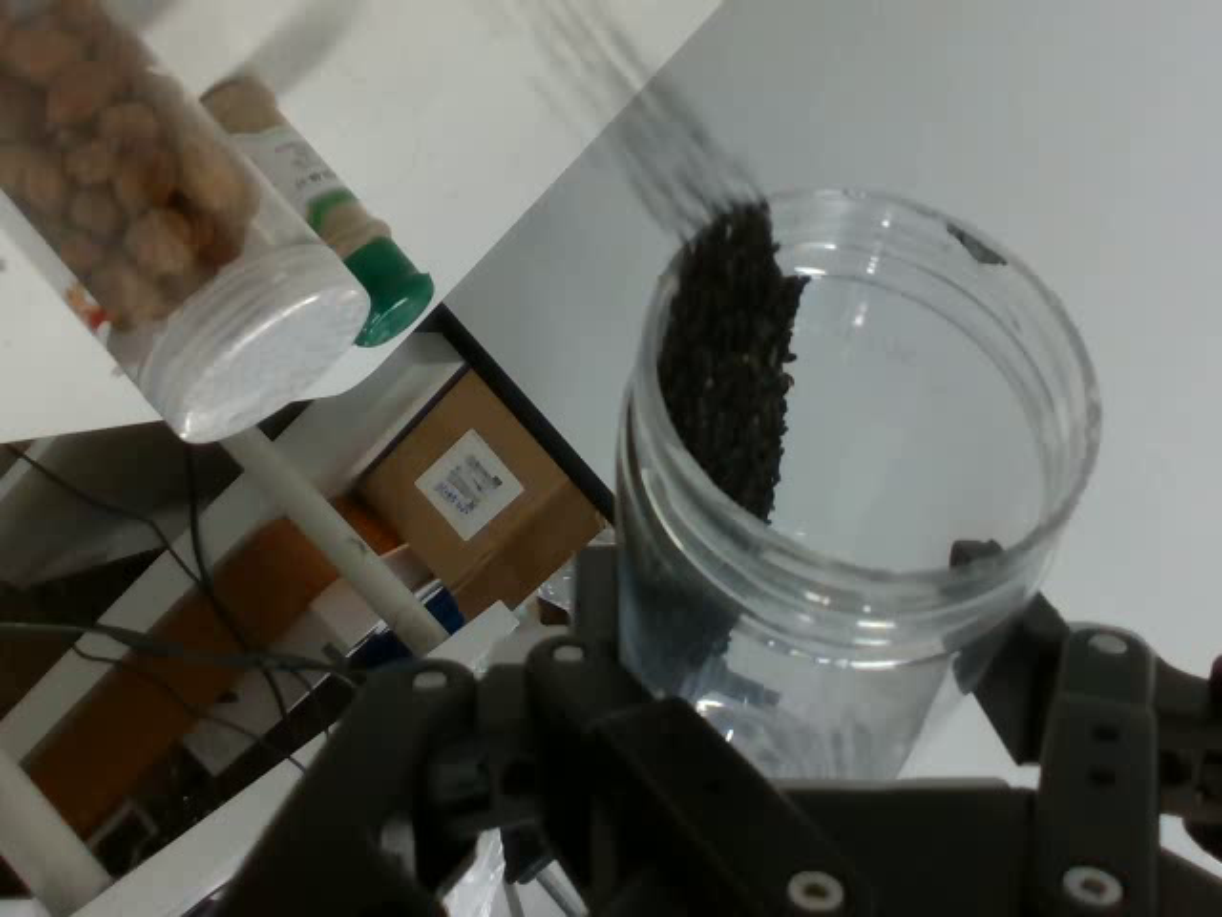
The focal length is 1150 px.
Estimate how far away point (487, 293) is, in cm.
111.4
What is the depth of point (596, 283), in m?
1.076
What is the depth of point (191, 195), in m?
0.305
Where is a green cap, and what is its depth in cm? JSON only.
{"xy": [384, 287], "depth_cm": 40.8}
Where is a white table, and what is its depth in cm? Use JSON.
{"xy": [478, 94], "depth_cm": 57.2}
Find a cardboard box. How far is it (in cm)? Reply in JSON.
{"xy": [478, 497], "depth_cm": 134.3}
